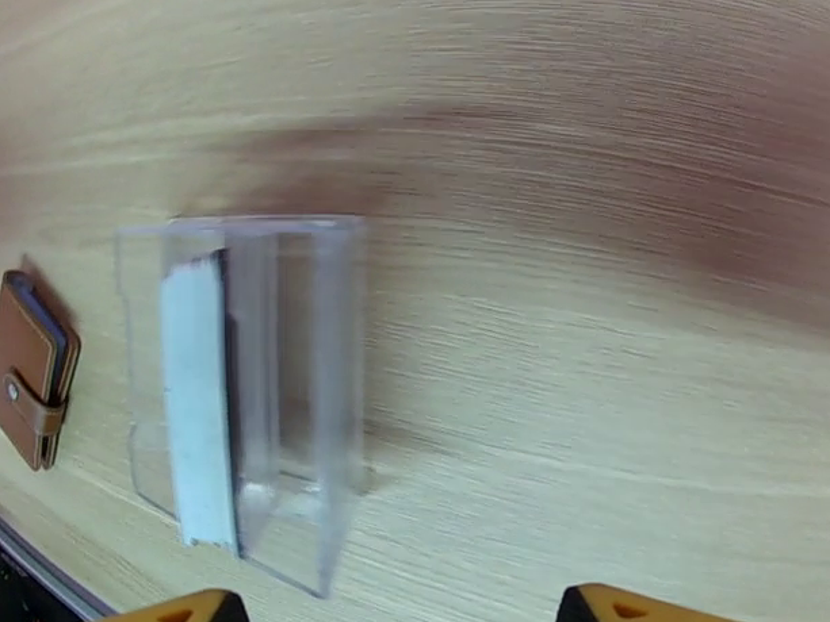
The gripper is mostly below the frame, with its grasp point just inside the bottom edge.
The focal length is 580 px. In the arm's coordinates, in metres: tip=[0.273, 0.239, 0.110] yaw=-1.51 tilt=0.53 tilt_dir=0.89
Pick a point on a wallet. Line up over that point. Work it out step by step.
Wallet: at (35, 345)
Spot straight below the gripper: (525, 446)
Error right in the picture ≈ -0.248 m
Error up in the picture ≈ 0.024 m
Picture right, in the arm's axes = (cos(yaw), sin(yaw)) = (cos(-1.51), sin(-1.51)) = (0.061, -0.998)
Picture up, in the arm's axes = (-sin(yaw), cos(yaw)) = (0.998, 0.061)
Move = error right * picture right + error up * picture up = -0.248 * (0.061, -0.998) + 0.024 * (0.998, 0.061) = (0.009, 0.249) m
Goal = tip + move = (0.273, 0.239) + (0.009, 0.249) = (0.282, 0.488) m
Distance to move = sqrt(0.009^2 + 0.249^2) = 0.249 m
Already lined up (within 0.02 m)? 0.249 >= 0.02, so no
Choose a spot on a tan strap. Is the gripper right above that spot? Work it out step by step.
Tan strap: at (44, 417)
Spot straight below the gripper: (525, 446)
Error right in the picture ≈ -0.251 m
Error up in the picture ≈ -0.017 m (measured in the arm's xy plane; from this camera angle, the point appears above the landing spot)
Picture right, in the arm's axes = (cos(yaw), sin(yaw)) = (cos(-1.51), sin(-1.51)) = (0.061, -0.998)
Picture up, in the arm's axes = (-sin(yaw), cos(yaw)) = (0.998, 0.061)
Move = error right * picture right + error up * picture up = -0.251 * (0.061, -0.998) + (-0.017) * (0.998, 0.061) = (-0.032, 0.249) m
Goal = tip + move = (0.273, 0.239) + (-0.032, 0.249) = (0.241, 0.488) m
Distance to move = sqrt((-0.032)^2 + 0.249^2) = 0.251 m
Lined up (within 0.02 m)? 0.251 >= 0.02, so no
